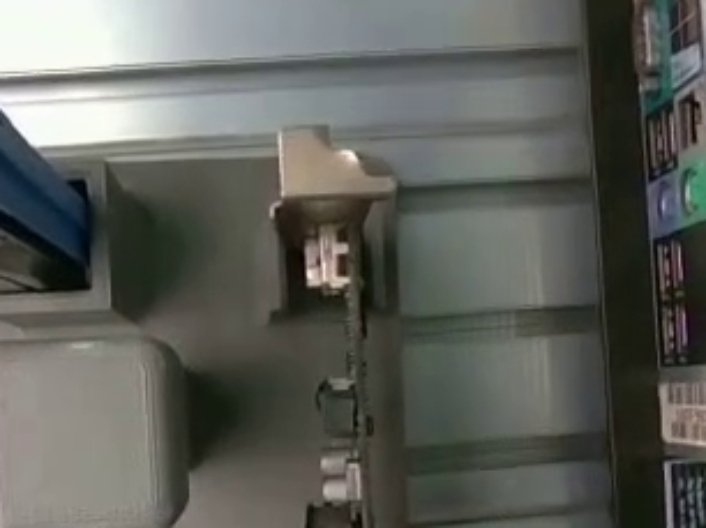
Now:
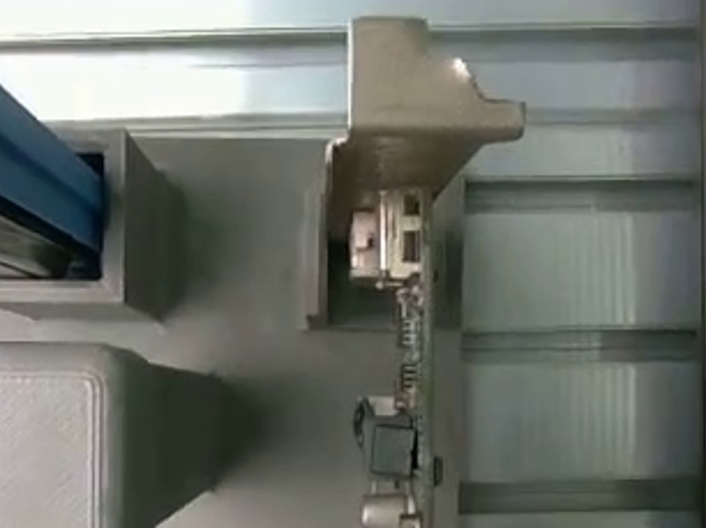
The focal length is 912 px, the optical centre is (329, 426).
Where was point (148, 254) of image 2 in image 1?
[125, 266]
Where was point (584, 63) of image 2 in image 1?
[488, 81]
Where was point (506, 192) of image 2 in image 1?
[431, 195]
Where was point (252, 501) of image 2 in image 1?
[231, 475]
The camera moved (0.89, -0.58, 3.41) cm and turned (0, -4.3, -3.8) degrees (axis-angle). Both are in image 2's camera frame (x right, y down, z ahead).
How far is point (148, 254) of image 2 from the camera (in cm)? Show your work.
Same point in image 1: (125, 266)
Lens distortion: small
With the camera's turn undone = (125, 266) rotated by (0, 4.3, 3.8) degrees = (207, 257)
Parallax in x = 207 − 148 = 59 px
Pixels from centre = 207 − 329 = -122 px
Depth = (focal length × move right − pixels from centre × move ahead) / parallax = (912 × 0.89 − (-122) × 3.41) / 59 = (811.68 − (-416.02)) / 59 = 1227.7 / 59 = 20.8 cm
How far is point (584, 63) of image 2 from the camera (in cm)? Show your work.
Same point in image 1: (488, 81)
Lens distortion: small
With the camera's turn undone = (488, 81) rotated by (0, 4.3, 3.8) degrees = (583, 89)
Parallax in y = 89 − 63 = 26 px
Pixels from centre = 89 − 426 = -337 px
Depth = (focal length × move down − pixels from centre × move ahead) / parallax = (912 × (-0.58) − (-337) × 3.41) / 26 = (-528.96 − (-1149.17)) / 26 = 620.21 / 26 = 23.9 cm
